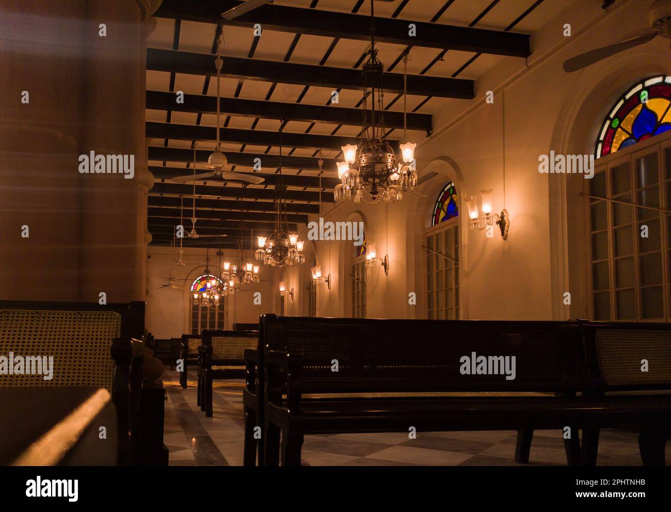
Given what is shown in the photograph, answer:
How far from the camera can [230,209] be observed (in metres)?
17.2

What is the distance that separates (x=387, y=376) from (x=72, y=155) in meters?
2.00

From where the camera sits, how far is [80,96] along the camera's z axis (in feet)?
11.2

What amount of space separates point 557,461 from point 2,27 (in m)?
3.71

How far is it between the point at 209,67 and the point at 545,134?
4.44m

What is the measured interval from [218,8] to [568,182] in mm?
4441

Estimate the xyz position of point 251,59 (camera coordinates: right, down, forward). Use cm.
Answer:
(-116, -273, 845)

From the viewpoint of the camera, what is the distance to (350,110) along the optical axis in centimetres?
1034

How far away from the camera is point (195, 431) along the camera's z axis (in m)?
4.70

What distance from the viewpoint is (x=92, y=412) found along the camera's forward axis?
161cm

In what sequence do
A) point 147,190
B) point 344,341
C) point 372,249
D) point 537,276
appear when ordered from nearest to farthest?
point 344,341 → point 147,190 → point 537,276 → point 372,249

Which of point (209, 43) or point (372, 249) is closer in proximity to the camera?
point (209, 43)

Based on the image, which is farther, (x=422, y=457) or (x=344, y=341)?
(x=422, y=457)

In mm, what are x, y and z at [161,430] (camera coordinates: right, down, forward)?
(-755, 757, 2646)

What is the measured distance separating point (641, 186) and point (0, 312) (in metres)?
5.94

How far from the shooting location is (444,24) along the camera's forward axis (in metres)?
7.52

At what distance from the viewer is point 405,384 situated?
8.86ft

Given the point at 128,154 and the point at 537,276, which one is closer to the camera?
the point at 128,154

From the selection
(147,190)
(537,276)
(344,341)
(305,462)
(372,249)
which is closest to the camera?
(344,341)

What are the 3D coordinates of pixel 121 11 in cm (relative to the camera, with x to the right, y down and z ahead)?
(-129, -148, 368)

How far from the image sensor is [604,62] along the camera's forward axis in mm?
6387

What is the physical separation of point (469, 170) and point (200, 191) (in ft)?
27.8

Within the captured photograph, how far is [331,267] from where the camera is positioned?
16266 mm
